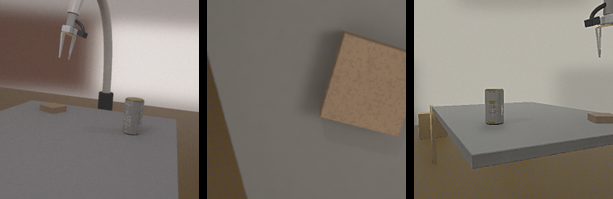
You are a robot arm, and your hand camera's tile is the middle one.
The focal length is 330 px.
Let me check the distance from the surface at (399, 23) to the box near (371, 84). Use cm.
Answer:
roughly 6.7 cm
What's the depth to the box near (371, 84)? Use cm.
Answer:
roughly 30.3 cm
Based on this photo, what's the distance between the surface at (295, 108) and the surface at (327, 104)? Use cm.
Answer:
roughly 4.3 cm
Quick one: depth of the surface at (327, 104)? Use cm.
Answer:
roughly 31.1 cm
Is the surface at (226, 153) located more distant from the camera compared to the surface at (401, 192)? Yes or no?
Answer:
yes
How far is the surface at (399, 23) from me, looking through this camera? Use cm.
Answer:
roughly 30.9 cm
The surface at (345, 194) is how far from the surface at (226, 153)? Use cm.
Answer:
roughly 93.2 cm
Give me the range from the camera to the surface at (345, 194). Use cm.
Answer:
roughly 37.2 cm
